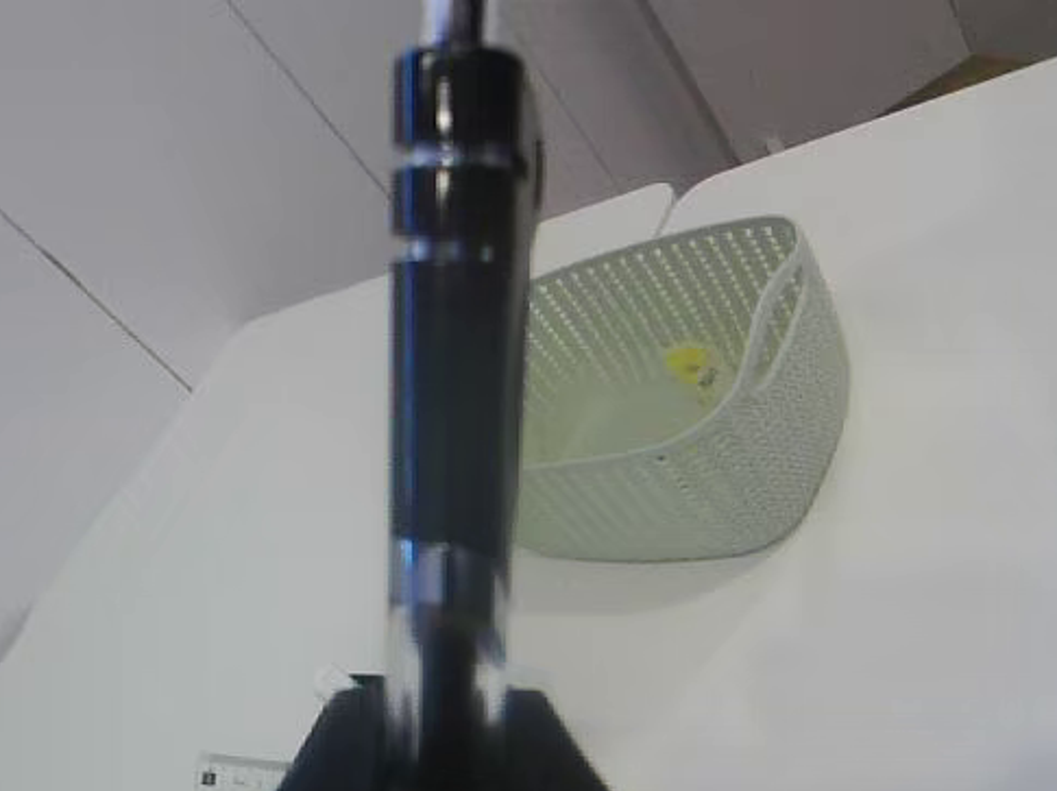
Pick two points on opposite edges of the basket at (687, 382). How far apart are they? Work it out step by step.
Physical size ≈ 16.9 cm
Edge pixels: (682, 234), (682, 558)
Size in the image = 558 - 234 = 324 px
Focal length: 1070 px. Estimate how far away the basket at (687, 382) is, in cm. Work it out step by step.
Distance = focal length × physical size / size in the image = 1070 × 16.9 / 324 = 55.8 cm
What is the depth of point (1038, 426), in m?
0.449
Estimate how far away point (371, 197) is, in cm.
134.0
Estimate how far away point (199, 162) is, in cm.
117.9
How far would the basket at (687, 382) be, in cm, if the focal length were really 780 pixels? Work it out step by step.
Distance = focal length × physical size / size in the image = 780 × 16.9 / 324 = 40.7 cm
